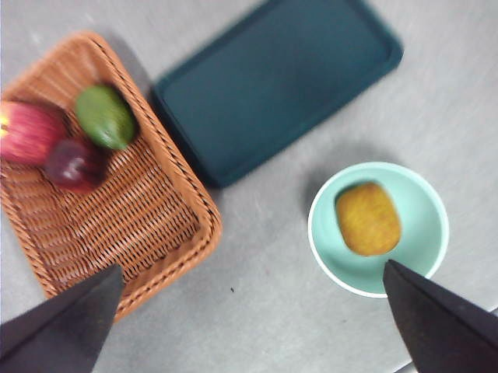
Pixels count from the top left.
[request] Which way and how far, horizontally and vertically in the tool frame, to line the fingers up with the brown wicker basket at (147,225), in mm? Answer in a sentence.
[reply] To center the brown wicker basket at (147,225) on the tool axis, the gripper moves 126mm left and 115mm down.
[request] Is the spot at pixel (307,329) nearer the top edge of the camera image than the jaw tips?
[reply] No.
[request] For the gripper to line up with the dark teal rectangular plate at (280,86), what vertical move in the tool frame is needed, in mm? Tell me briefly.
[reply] About 37mm up.
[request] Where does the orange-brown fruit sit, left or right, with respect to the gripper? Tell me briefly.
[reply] Right!
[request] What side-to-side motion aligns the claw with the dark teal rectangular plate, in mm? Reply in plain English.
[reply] 29mm right to line up with the dark teal rectangular plate.
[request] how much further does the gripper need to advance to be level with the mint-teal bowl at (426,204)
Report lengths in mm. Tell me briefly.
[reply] 206mm forward.
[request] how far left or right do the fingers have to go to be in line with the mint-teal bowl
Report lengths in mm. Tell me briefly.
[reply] 163mm right or so.
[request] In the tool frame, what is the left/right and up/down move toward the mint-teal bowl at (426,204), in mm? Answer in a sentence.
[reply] The in-plane displacement from the gripper axis to the mint-teal bowl at (426,204) amounts to 163mm right and 63mm down.
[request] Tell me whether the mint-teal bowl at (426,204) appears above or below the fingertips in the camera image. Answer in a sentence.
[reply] In the camera image, the mint-teal bowl at (426,204) is above the fingertips.
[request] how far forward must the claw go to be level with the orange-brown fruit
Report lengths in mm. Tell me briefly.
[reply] 196mm more.
